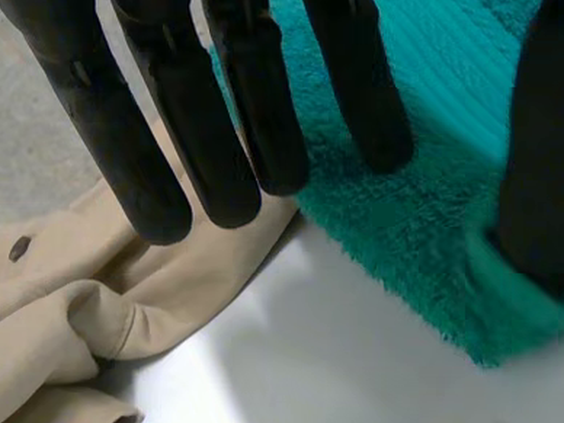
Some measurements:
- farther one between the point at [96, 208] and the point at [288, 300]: The point at [96, 208]
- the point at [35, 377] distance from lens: 155 mm
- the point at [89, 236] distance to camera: 247 mm
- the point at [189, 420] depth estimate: 154 mm
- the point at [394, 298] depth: 141 mm
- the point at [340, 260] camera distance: 170 mm
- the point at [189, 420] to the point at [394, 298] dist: 65 mm
